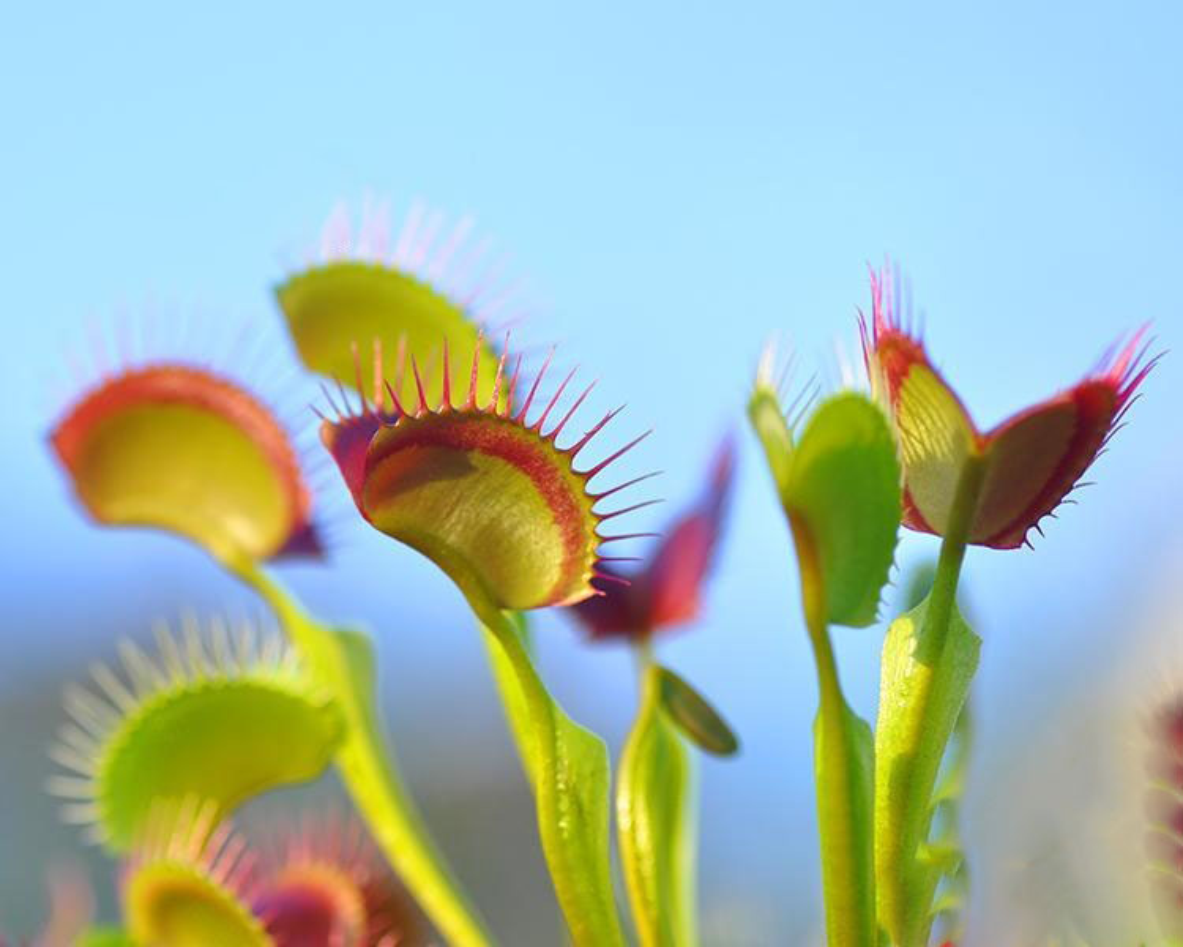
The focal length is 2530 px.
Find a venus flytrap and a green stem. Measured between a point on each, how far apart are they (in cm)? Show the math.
Venus flytrap: pixel (191, 729), depth ~ 23.1 cm
Green stem: pixel (928, 733), depth ~ 19.2 cm
Offset in the image plane ~ 6.2 cm
Depth offset = 23.1 - 19.2 = 3.9 cm
Straight-line distance = sqrt(offset in the image plane**2 + depth offset**2) = sqrt(6.2**2 + 3.9**2) = 7.3 cm
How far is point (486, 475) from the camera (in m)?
0.186
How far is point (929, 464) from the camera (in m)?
0.191
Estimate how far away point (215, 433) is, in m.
0.241
